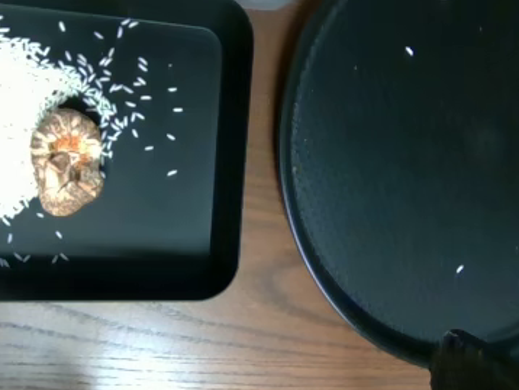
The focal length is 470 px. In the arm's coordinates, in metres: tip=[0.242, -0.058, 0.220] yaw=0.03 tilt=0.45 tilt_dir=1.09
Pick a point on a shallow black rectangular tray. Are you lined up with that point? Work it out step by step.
Shallow black rectangular tray: pixel (152, 239)
Where the gripper would land: (133, 217)
Gap right in the image ≈ 0.014 m
Gap up in the image ≈ -0.015 m
Image right, in the arm's axes = (cos(yaw), sin(yaw)) = (cos(0.03), sin(0.03)) = (1.000, 0.030)
Image up, in the arm's axes = (-sin(yaw), cos(yaw)) = (-0.030, 1.000)
Move = gap right × image right + gap up × image up = 0.014 × (1.000, 0.030) + (-0.015) × (-0.030, 1.000) = (0.014, -0.015) m
New position = tip + move = (0.242, -0.058) + (0.014, -0.015) = (0.256, -0.073) m
Length of the move = √(0.014² + (-0.015)²) = 0.021 m
Lined up (within 0.02 m)? 0.021 ≥ 0.02, so no
